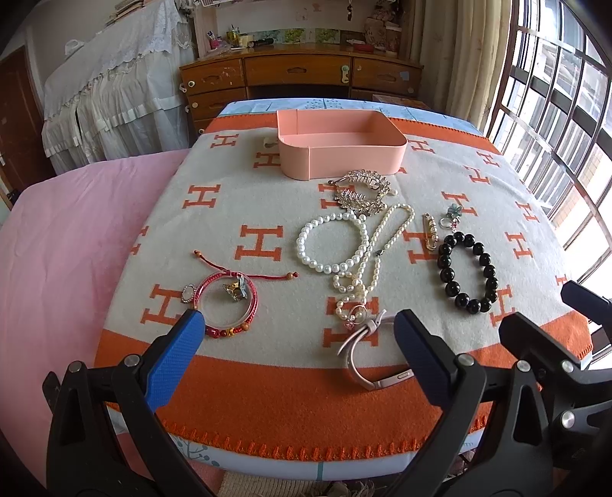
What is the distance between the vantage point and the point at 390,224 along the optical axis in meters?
0.240

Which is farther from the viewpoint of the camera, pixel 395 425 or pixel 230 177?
pixel 230 177

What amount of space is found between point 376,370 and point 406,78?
3.866 ft

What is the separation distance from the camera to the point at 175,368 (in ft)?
0.239

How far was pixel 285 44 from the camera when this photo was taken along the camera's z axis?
1.025m

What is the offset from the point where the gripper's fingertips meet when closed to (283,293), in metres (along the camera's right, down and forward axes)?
(-0.014, 0.011, 0.065)

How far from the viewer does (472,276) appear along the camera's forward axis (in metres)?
0.195

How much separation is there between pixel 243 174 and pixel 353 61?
0.926 meters

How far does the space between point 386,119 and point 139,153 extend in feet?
4.651

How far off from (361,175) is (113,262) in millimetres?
481

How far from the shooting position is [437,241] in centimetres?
22.4

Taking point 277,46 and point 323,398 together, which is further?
point 277,46

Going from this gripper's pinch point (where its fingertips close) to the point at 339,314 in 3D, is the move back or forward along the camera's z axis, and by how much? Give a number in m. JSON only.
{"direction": "forward", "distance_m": 0.052}

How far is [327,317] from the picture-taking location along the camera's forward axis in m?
0.182

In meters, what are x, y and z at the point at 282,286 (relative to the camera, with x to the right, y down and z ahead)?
(-0.016, 0.040, 0.200)

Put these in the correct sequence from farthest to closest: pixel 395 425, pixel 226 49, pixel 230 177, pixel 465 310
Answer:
pixel 226 49 → pixel 230 177 → pixel 465 310 → pixel 395 425

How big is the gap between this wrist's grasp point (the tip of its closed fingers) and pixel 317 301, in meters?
0.064

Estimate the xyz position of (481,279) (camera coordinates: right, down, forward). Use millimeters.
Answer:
(192, 42, 191)

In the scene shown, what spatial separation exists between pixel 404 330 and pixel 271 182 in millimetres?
238

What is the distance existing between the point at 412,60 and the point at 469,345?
4.115 feet

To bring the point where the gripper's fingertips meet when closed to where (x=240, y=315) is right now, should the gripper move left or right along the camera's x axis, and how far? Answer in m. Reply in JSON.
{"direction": "left", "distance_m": 0.049}

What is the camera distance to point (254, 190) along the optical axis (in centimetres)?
27.7

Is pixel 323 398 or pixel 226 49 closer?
pixel 323 398

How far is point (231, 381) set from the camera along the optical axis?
150 millimetres

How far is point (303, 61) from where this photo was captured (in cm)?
83.1

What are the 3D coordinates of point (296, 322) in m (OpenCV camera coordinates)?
(-0.003, 0.066, 0.180)

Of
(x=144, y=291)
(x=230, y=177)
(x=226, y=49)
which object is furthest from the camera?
(x=226, y=49)
